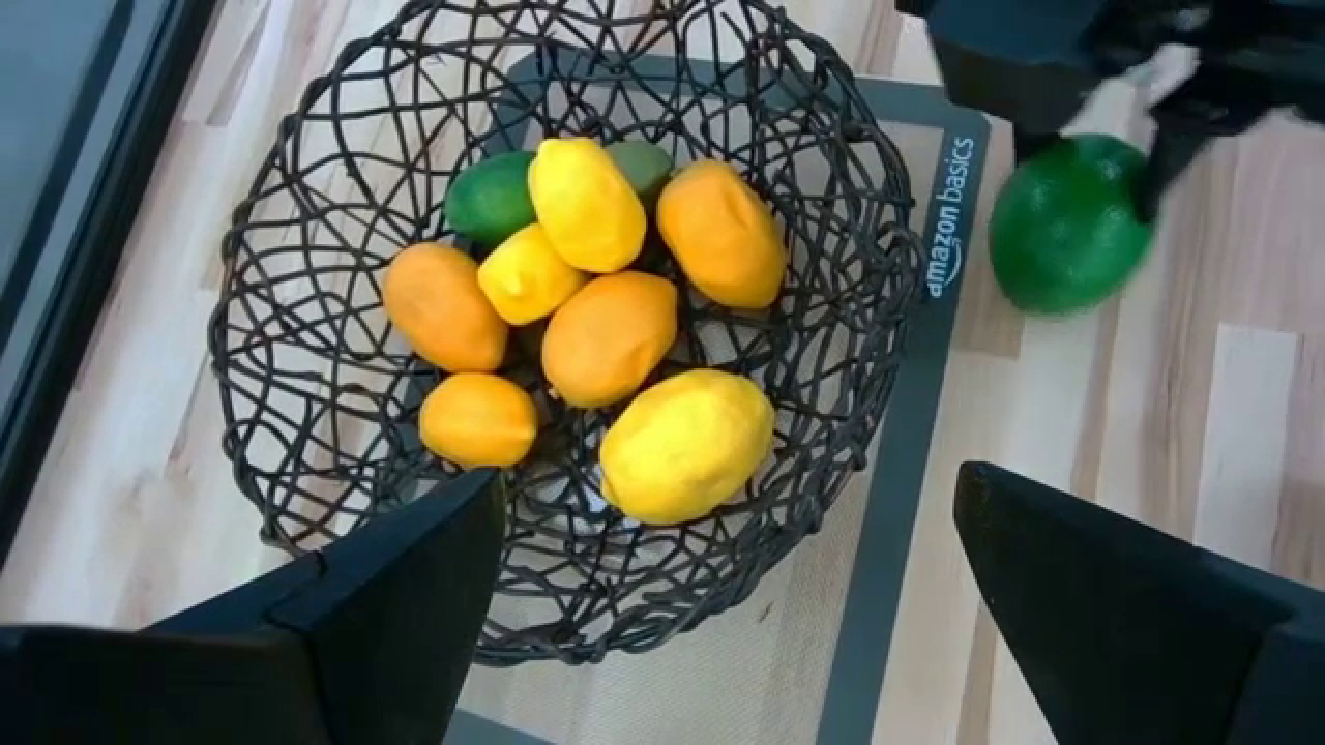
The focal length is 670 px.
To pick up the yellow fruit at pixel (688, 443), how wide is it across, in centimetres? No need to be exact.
Around 8 centimetres, I'd say.
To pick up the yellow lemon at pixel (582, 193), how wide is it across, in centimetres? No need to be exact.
Around 4 centimetres, I'd say.
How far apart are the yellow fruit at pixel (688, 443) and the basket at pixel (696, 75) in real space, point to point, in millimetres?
243 millimetres
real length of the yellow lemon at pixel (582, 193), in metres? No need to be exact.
I'd guess 0.07 metres.
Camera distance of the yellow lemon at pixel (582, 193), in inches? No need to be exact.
I'd say 12 inches.
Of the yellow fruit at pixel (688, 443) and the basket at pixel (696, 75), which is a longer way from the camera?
The more distant is the basket.
